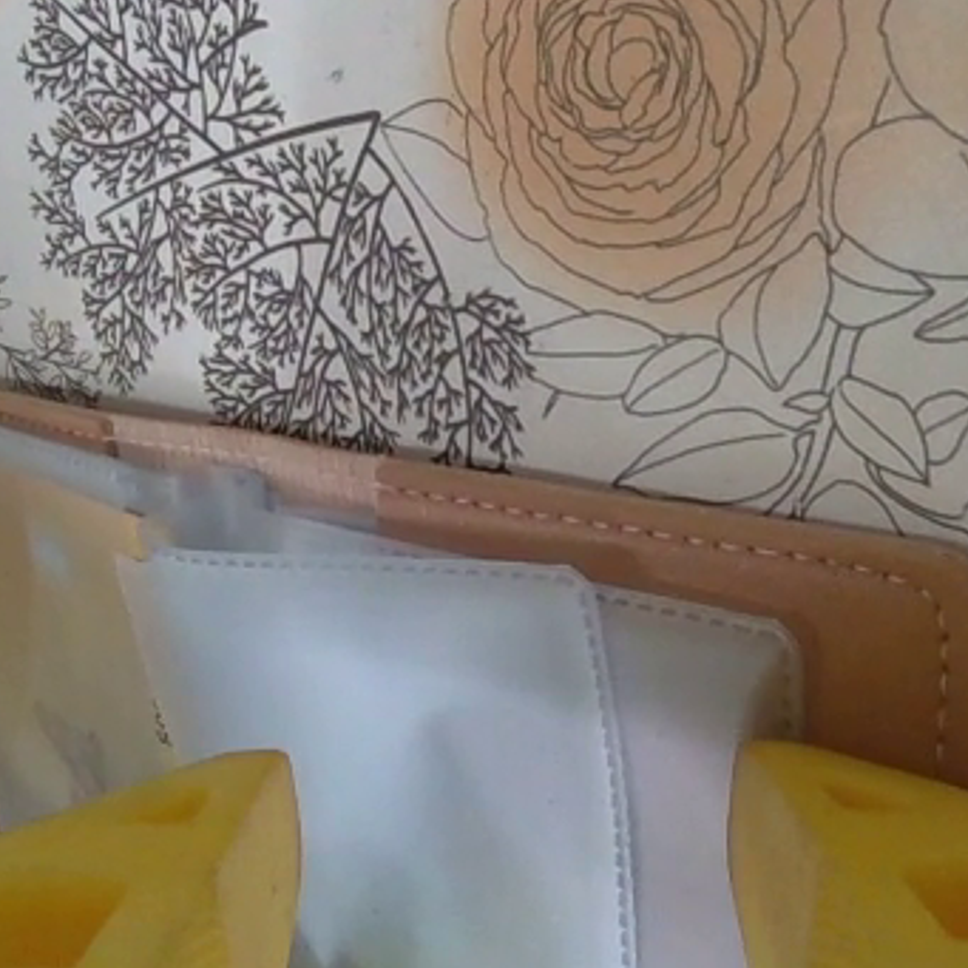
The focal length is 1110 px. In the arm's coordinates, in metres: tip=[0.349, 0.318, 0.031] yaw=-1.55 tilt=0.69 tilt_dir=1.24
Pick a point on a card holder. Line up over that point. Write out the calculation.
Card holder: pixel (864, 608)
Going straight down, the gripper lands at: (599, 734)
Offset right in the image ≈ 0.022 m
Offset up in the image ≈ 0.018 m
Image right, in the arm's axes = (cos(yaw), sin(yaw)) = (cos(-1.55), sin(-1.55)) = (0.021, -1.000)
Image up, in the arm's axes = (-sin(yaw), cos(yaw)) = (1.000, 0.021)
Move = offset right · image right + offset up · image up = 0.022 · (0.021, -1.000) + 0.018 · (1.000, 0.021) = (0.018, -0.022) m
Target = tip + move = (0.349, 0.318) + (0.018, -0.022) = (0.367, 0.296) m
Distance to move = √(0.018² + (-0.022)²) = 0.028 m
Lined up already (within 0.02 m)? 0.028 ≥ 0.02, so no
